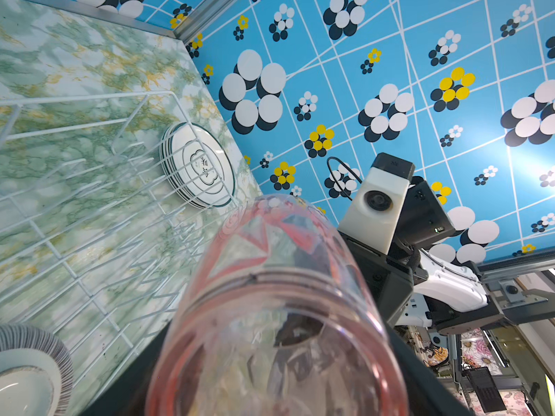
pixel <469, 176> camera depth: 658mm
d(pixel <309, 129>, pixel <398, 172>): 564mm
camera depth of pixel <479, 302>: 408mm
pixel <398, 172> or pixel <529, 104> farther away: pixel <529, 104>
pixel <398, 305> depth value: 181mm
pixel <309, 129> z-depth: 704mm
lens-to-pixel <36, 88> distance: 293mm
